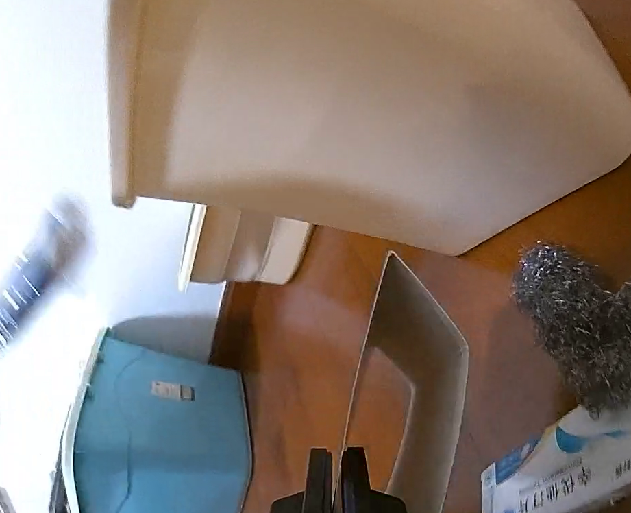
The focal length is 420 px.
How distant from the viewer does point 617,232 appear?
157mm

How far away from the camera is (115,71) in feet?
0.471

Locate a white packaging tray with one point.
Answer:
[405, 377]

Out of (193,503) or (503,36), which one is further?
(193,503)

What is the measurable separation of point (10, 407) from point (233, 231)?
980mm

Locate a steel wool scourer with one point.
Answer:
[597,330]

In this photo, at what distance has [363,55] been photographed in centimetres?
14.7

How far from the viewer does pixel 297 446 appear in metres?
0.461

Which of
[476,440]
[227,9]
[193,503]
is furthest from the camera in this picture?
[193,503]

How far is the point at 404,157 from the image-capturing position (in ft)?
0.642

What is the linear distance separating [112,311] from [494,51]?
3.326 feet

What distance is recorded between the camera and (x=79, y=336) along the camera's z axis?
37.52 inches

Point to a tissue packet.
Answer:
(576,474)

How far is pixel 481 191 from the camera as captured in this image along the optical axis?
209mm

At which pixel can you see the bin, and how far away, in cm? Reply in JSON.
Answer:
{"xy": [337, 55], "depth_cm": 14.8}

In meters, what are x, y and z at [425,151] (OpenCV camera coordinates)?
(0.050, -0.051, 0.190)

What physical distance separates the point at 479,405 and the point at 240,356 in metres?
0.735

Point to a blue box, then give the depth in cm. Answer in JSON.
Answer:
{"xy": [158, 434], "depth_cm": 74.2}

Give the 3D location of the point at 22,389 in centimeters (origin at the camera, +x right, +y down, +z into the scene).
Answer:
(-85.6, 32.8, 96.2)

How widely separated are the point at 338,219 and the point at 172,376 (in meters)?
0.820

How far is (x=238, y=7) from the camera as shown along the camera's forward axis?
0.415 feet

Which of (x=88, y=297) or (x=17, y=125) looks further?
(x=88, y=297)
